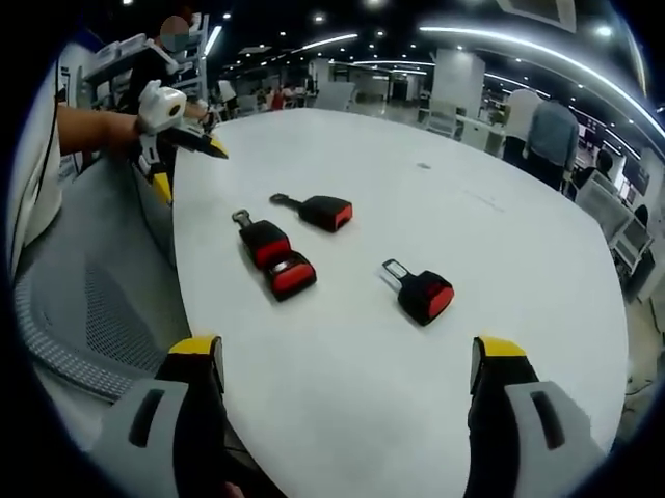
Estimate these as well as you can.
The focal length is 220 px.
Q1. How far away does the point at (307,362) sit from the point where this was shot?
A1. Roughly 19.1 cm

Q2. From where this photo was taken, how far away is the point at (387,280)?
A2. Roughly 27.8 cm

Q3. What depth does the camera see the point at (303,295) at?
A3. Roughly 25.4 cm

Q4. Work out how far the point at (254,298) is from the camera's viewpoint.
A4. Roughly 24.5 cm

